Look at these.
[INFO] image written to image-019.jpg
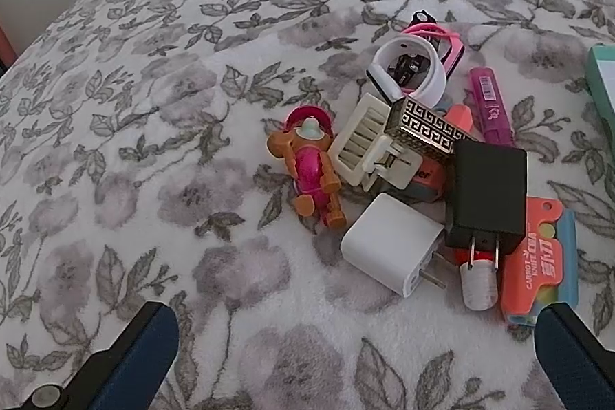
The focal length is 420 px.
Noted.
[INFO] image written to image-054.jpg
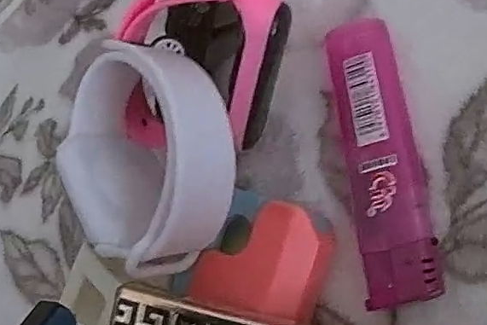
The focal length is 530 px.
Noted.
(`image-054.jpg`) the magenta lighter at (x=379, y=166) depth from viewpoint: 13.1 centimeters
